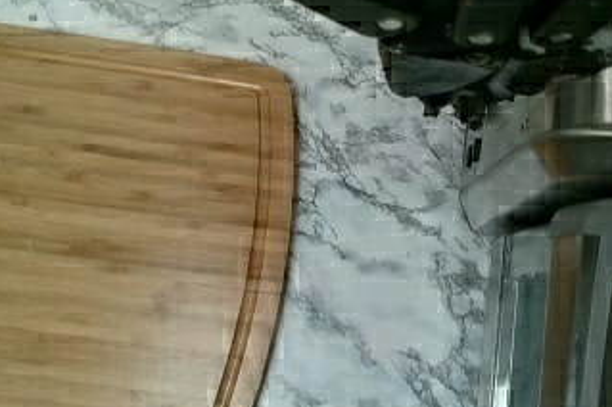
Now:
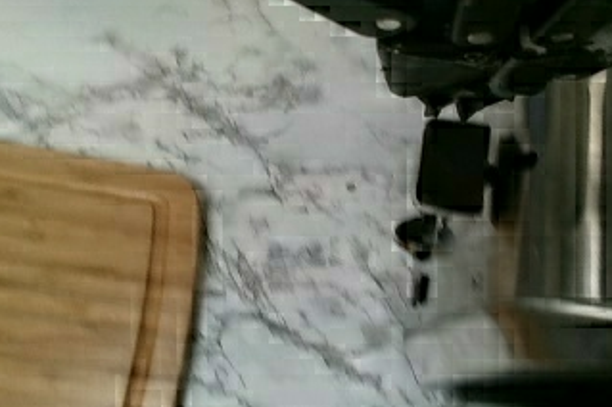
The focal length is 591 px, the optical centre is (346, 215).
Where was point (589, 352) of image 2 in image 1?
[608, 165]
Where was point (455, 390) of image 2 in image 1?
[503, 221]
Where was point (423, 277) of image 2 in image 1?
[476, 140]
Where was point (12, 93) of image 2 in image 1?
[130, 3]
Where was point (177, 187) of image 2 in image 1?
[272, 77]
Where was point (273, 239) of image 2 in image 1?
[349, 120]
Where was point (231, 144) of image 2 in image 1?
[309, 41]
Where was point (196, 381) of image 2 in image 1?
[300, 233]
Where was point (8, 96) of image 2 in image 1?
[127, 6]
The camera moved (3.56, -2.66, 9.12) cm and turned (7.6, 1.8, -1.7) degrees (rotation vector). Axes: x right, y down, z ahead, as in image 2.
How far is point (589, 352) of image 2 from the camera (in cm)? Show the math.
In image 1: (608, 165)
Lens distortion: small
With the camera's turn undone = (608, 165) rotated by (-7.6, -1.8, 1.7) degrees = (586, 251)
Parallax in y = 251 − 352 = -101 px
Pixels from centre = 251 − 215 = 36 px
Depth = (focal length × move down − pixels from centre × move ahead) / parallax = (591 × (-2.66) − 36 × 9.12) / (-101) = (-1572.06 − 328.32) / (-101) = -1900.38 / (-101) = 18.8 cm
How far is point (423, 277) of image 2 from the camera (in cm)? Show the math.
In image 1: (476, 140)
Lens distortion: small
With the camera's turn undone = (476, 140) rotated by (-7.6, -1.8, 1.7) degrees = (457, 223)
Parallax in y = 223 − 277 = -54 px
Pixels from centre = 223 − 215 = 8 px
Depth = (focal length × move down − pixels from centre × move ahead) / parallax = (591 × (-2.66) − 8 × 9.12) / (-54) = (-1572.06 − 72.96) / (-54) = -1645.02 / (-54) = 30.5 cm
